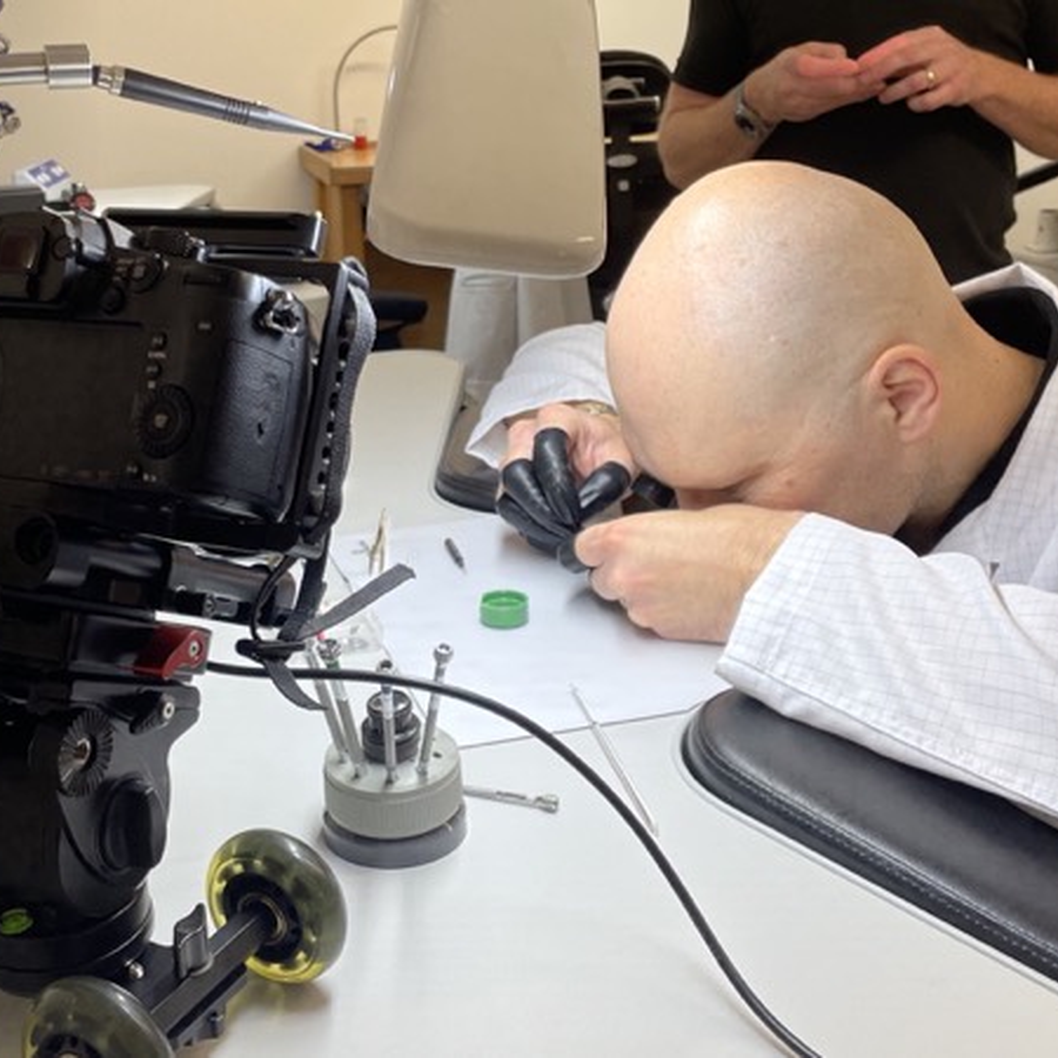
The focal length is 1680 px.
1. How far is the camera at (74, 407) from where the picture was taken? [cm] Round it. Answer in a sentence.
From the viewpoint of this photo, the camera at (74, 407) is 55 cm away.
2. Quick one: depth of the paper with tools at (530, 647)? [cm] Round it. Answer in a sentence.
The paper with tools at (530, 647) appears at a camera distance of 86 cm.
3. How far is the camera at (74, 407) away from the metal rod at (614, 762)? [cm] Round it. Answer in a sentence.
A straight line from the camera at (74, 407) to the metal rod at (614, 762) would be 31 cm long.
